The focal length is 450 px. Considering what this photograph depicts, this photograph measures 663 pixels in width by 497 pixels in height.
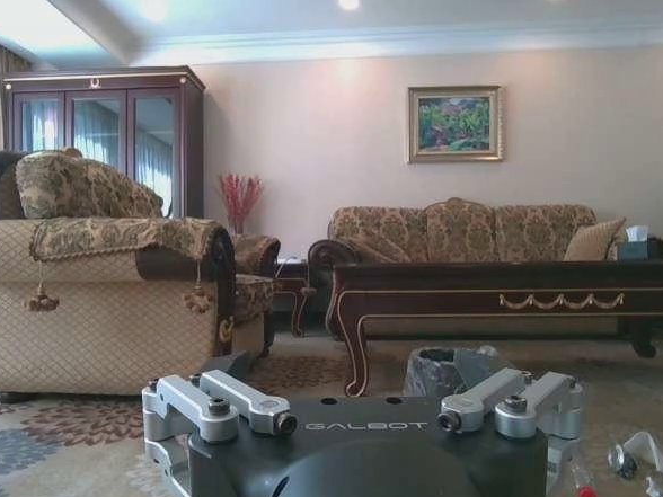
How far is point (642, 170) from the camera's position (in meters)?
3.676

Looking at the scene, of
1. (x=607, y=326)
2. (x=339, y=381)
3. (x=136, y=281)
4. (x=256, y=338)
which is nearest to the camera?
(x=136, y=281)

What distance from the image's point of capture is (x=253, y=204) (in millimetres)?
3798

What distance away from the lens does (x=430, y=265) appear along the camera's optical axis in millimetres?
1639

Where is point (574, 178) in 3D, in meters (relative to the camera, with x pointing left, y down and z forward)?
(-2.025, -0.582, 3.709)

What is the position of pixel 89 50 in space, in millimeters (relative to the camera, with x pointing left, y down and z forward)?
(2001, -1643, 3671)

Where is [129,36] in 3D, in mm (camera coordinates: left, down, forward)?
(1766, -1850, 3876)

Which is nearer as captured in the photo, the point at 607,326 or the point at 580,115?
the point at 607,326

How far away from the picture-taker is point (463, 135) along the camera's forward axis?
12.371ft

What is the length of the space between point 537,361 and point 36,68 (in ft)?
15.148

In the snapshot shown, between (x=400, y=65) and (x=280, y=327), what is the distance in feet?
7.954

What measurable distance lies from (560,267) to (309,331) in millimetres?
2027

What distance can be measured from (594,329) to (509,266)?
1595 millimetres

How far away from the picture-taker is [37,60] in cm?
387.9

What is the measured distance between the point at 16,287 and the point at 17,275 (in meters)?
0.156

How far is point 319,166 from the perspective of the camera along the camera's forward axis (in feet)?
12.599

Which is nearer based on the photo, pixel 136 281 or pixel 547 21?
pixel 136 281

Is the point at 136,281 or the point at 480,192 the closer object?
the point at 136,281

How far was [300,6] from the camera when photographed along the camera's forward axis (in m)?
3.505

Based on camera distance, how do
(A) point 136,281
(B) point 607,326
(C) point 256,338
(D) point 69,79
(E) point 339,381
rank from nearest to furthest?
(A) point 136,281, (E) point 339,381, (C) point 256,338, (B) point 607,326, (D) point 69,79

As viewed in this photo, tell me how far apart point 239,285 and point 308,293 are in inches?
47.56

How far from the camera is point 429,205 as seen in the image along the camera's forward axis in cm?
377.5

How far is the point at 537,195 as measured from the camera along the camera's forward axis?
3.723 meters
